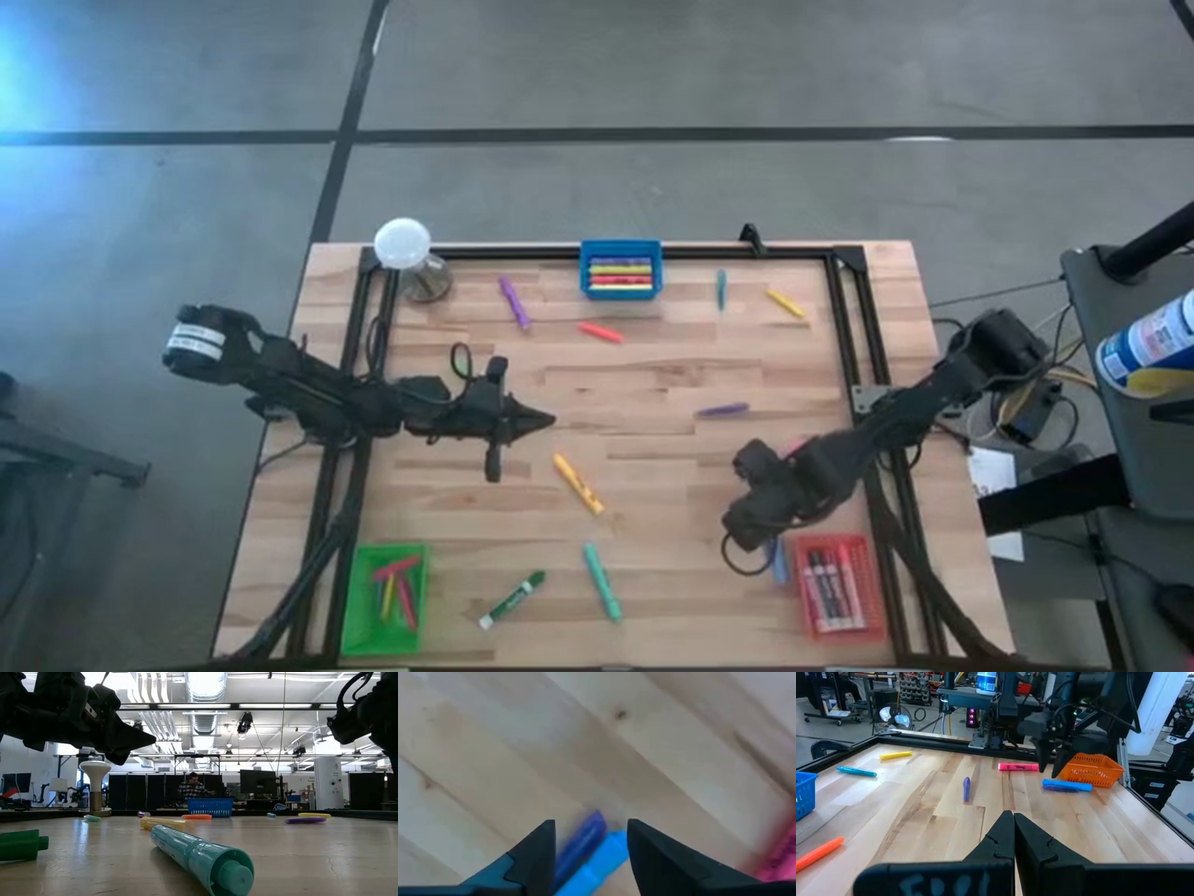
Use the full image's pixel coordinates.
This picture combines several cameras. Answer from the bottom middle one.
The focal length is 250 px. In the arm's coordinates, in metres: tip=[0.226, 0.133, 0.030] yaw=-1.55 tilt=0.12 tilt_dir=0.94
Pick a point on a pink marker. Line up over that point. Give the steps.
Pink marker: at (794, 845)
Going straight down, the gripper lands at: (597, 798)
Error right in the image ≈ 0.118 m
Error up in the image ≈ -0.026 m
Image right, in the arm's axes = (cos(yaw), sin(yaw)) = (cos(-1.55), sin(-1.55)) = (0.021, -1.000)
Image up, in the arm's axes = (-sin(yaw), cos(yaw)) = (1.000, 0.021)
Move = error right × image right + error up × image up = 0.118 × (0.021, -1.000) + (-0.026) × (1.000, 0.021) = (-0.024, -0.119) m
Goal = tip + move = (0.226, 0.133) + (-0.024, -0.119) = (0.202, 0.014) m
Distance to move = √((-0.024)² + (-0.119)²) = 0.121 m
Lined up before moving (within 0.02 m)? 0.121 ≥ 0.02, so no
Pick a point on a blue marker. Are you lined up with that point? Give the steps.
Blue marker: at (589, 873)
Going straight down, the gripper lands at: (597, 798)
Error right in the image ≈ -0.003 m
Error up in the image ≈ -0.047 m
Image right, in the arm's axes = (cos(yaw), sin(yaw)) = (cos(-1.55), sin(-1.55)) = (0.021, -1.000)
Image up, in the arm's axes = (-sin(yaw), cos(yaw)) = (1.000, 0.021)
Move = error right × image right + error up × image up = -0.003 × (0.021, -1.000) + (-0.047) × (1.000, 0.021) = (-0.047, 0.002) m
Goal = tip + move = (0.226, 0.133) + (-0.047, 0.002) = (0.179, 0.135) m
Distance to move = √((-0.047)² + 0.002²) = 0.047 m
Lined up (within 0.02 m)? 0.047 ≥ 0.02, so no
